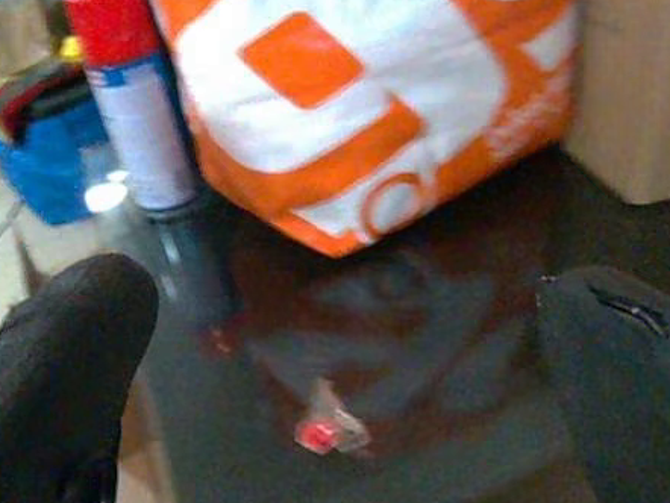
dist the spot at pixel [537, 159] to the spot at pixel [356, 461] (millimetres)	306
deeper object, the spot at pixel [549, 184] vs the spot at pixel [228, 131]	spot at pixel [549, 184]
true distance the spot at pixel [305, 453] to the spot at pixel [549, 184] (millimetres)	286
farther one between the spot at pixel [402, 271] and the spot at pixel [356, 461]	spot at pixel [402, 271]
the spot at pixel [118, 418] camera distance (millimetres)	84
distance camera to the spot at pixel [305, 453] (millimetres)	326
